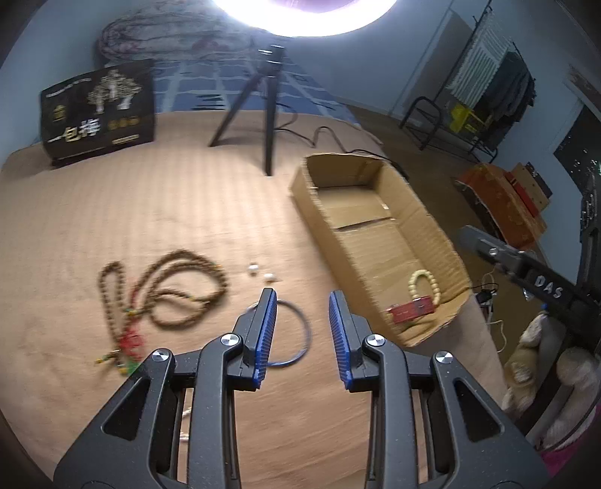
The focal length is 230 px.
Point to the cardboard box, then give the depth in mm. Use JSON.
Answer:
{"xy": [311, 210], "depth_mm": 270}

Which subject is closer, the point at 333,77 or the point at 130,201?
the point at 130,201

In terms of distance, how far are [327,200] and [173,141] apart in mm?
288

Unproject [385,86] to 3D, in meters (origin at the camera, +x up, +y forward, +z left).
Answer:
(1.292, 1.582, -0.725)

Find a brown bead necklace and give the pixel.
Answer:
[221,278]

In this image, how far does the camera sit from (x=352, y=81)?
150.1 centimetres

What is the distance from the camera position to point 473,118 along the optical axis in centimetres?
145.1

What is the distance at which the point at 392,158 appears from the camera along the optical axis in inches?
50.96

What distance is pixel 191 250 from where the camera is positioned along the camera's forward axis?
240 mm

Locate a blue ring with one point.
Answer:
(308, 331)

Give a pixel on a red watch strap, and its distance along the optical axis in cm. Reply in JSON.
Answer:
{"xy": [411, 310], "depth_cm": 21.1}

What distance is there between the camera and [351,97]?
5.352ft

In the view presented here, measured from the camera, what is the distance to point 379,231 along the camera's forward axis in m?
0.34

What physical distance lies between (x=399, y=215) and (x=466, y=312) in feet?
0.70

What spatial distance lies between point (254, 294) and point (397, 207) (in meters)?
0.26

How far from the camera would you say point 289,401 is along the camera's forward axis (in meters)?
0.18

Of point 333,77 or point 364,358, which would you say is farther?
point 333,77

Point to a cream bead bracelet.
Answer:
[412, 282]

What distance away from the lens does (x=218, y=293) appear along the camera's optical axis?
0.704 ft

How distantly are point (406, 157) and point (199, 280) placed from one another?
152.6cm

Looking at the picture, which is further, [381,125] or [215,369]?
[381,125]

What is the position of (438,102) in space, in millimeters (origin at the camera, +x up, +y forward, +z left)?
(1312, 1688, -1340)
